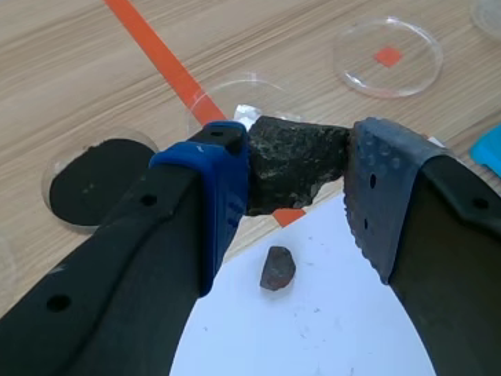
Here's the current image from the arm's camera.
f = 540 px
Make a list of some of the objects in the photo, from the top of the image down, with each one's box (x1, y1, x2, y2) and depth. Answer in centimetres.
- clear petri dish: [333, 17, 443, 98]; 46.2 cm
- clear petri dish: [184, 73, 303, 138]; 44.3 cm
- clear petri dish: [41, 128, 158, 234]; 39.7 cm
- small brown stone: [260, 245, 296, 291]; 32.9 cm

